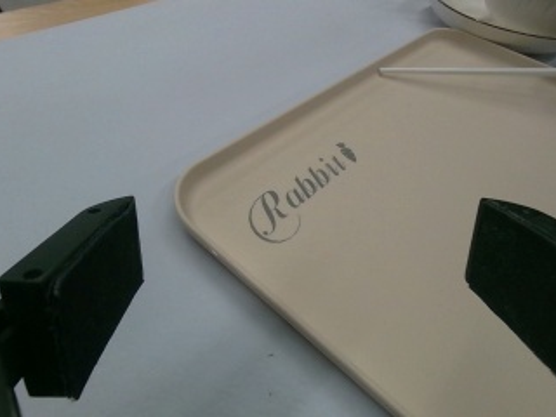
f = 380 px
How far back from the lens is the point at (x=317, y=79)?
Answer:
32.2 centimeters.
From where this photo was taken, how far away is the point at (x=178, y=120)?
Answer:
26.2 centimeters.
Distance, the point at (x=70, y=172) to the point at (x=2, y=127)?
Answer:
6.6 centimeters.
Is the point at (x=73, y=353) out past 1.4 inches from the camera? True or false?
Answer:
True.
